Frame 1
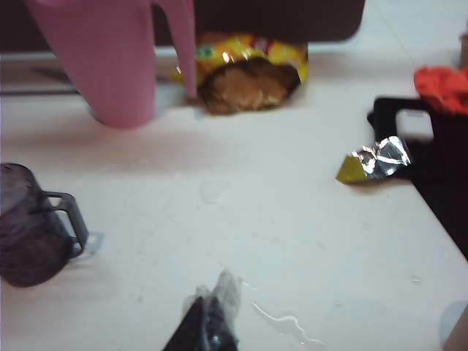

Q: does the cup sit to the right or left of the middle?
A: Left
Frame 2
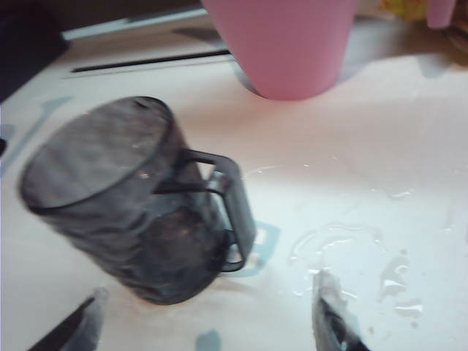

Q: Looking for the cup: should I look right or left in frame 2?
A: Left
